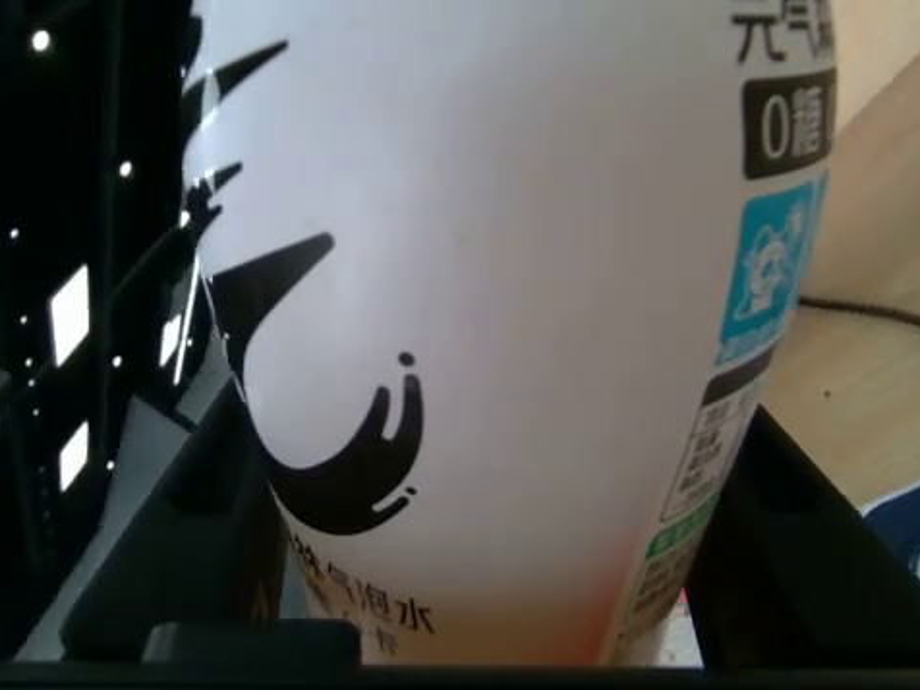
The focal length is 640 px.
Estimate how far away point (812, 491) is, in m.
0.082
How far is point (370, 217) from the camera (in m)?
0.055
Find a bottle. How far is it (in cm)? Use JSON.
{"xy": [509, 230], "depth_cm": 5.3}
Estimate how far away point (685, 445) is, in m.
0.066
